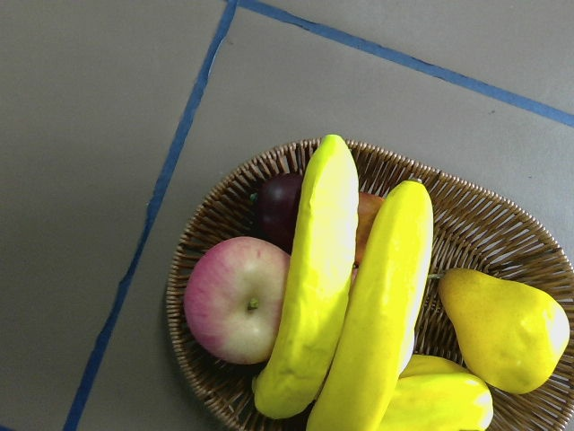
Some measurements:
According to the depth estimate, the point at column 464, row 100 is fourteen inches from the camera.
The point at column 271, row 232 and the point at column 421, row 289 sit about four inches from each other.
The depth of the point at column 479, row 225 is thirteen inches.
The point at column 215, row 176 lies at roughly fourteen inches from the camera.
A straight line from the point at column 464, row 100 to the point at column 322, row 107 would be five inches long.
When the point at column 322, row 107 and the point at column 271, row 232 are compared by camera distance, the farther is the point at column 322, row 107.
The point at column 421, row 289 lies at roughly nine inches from the camera.
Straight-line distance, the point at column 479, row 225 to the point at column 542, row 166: three inches.
